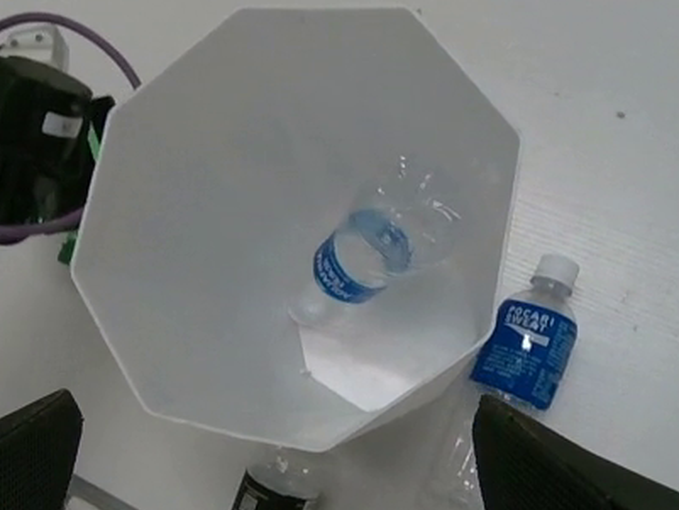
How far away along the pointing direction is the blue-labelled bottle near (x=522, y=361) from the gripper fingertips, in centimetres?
About 20.6 cm along the axis.
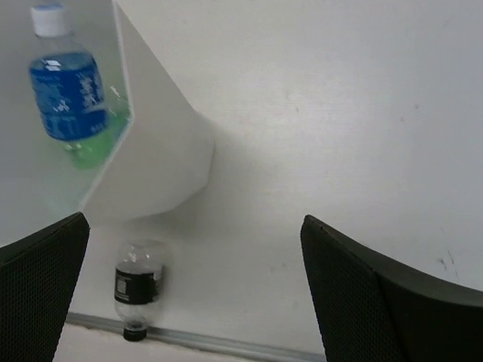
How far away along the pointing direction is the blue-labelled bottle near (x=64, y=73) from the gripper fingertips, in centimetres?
About 18.8 cm along the axis.
